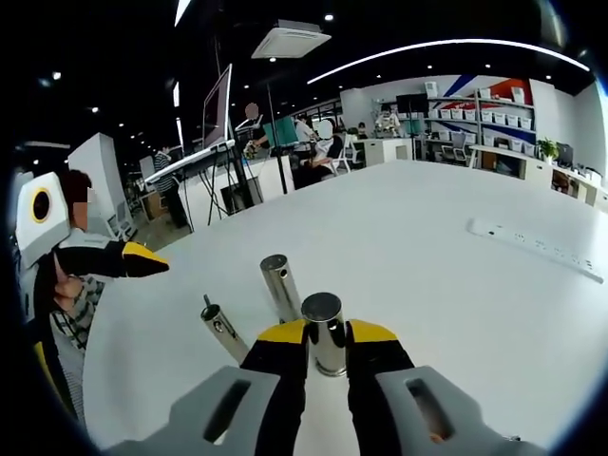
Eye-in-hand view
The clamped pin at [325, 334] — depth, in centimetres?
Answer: 9.5
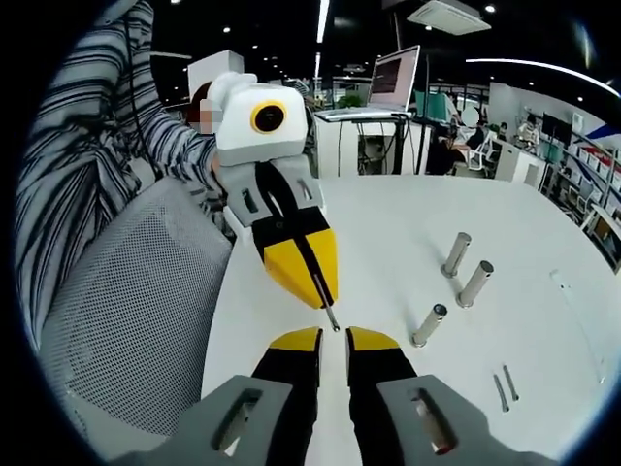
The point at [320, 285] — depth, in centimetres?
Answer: 12.1
